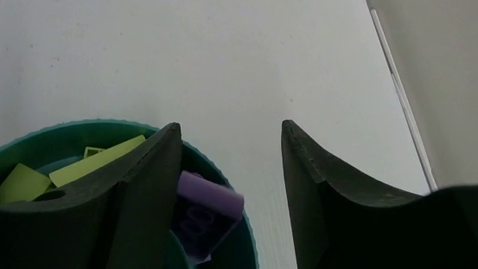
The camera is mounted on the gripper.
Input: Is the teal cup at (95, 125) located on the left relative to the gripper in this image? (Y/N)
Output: Y
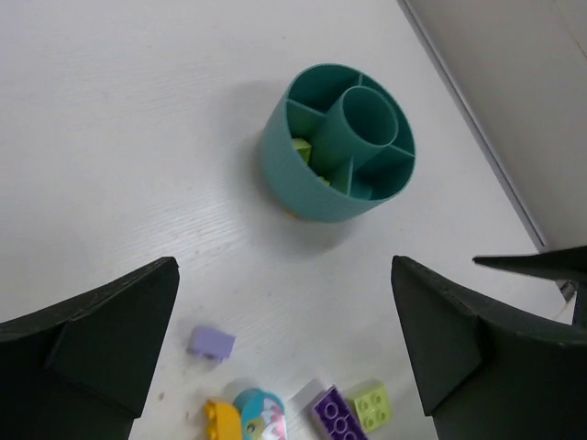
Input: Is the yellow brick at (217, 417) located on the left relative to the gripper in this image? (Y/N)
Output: Y
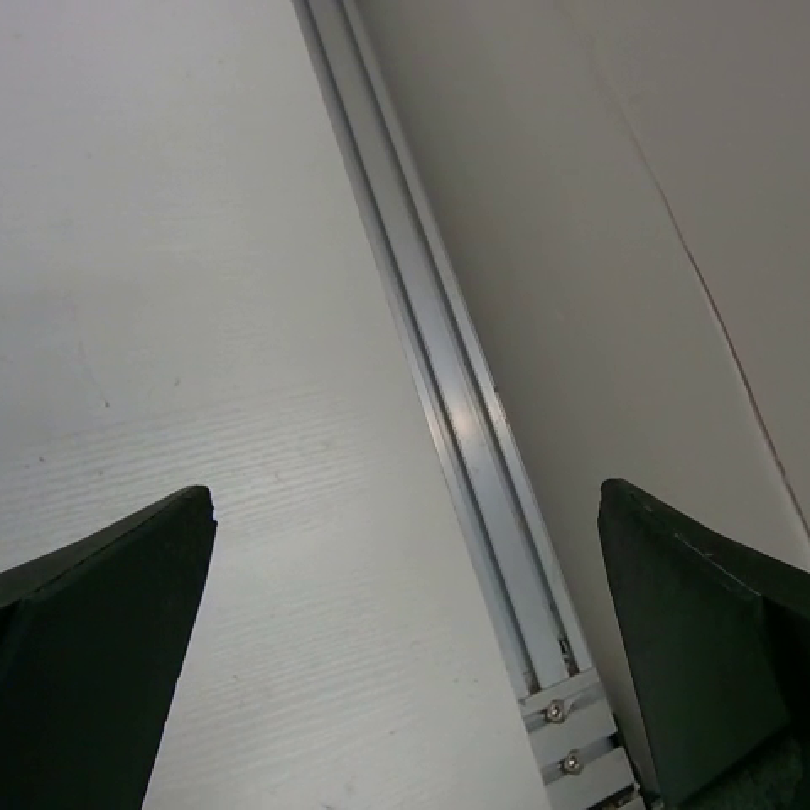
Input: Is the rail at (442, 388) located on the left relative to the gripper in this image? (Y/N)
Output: N
